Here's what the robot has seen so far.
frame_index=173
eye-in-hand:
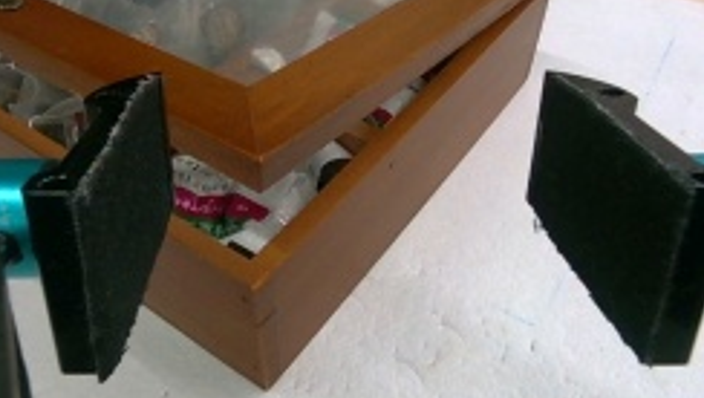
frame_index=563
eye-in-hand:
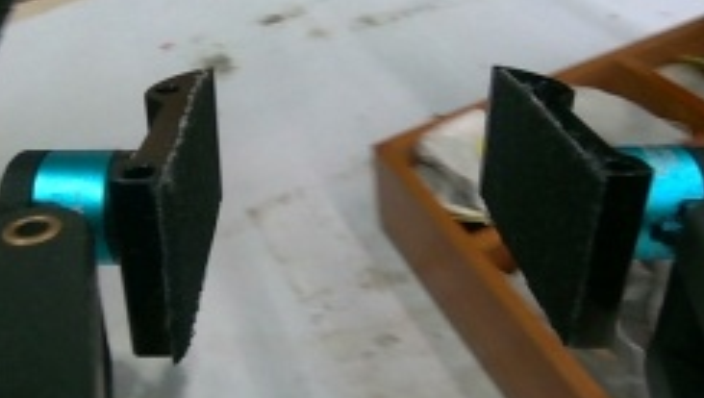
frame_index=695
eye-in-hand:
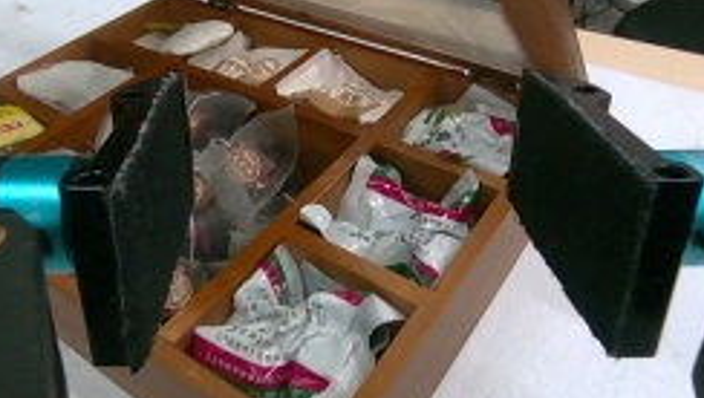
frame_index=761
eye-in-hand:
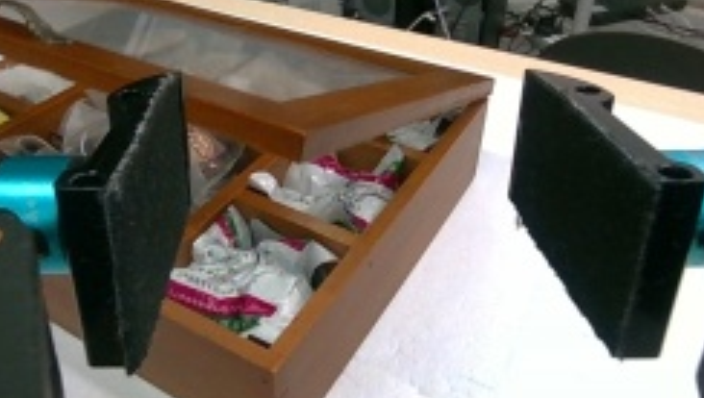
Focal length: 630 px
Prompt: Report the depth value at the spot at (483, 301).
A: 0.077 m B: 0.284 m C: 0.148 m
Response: B

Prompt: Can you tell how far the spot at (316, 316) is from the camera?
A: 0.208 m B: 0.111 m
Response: A

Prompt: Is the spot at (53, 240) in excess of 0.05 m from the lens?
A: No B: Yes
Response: B

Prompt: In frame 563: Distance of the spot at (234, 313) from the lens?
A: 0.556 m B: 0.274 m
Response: B

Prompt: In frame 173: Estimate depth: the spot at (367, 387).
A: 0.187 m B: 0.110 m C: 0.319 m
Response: A

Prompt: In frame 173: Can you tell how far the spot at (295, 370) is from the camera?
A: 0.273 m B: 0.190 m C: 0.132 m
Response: B

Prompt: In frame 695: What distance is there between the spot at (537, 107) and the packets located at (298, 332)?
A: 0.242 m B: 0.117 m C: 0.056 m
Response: B

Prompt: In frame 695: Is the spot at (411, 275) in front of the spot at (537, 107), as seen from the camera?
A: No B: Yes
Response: A

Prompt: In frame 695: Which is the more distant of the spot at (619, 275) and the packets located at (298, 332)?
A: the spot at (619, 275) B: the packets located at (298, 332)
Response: B

